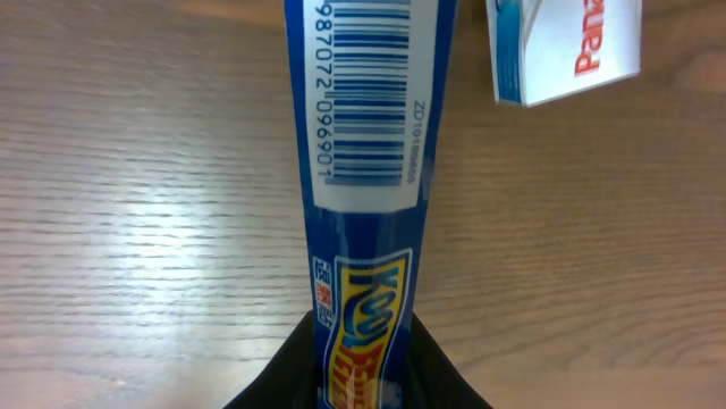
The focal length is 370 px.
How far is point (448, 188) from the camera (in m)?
0.18
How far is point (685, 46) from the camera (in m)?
0.17
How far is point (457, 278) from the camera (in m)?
0.20
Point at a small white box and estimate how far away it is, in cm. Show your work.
Position in the image: (565, 41)
Opposite edges: (491, 52), (640, 52)
Apparent size = 640 − 491 = 149 px
Physical size ≈ 5.4 cm
Depth = focal length × physical size ÷ apparent size = 370 × 5.4 ÷ 149 = 13.4 cm
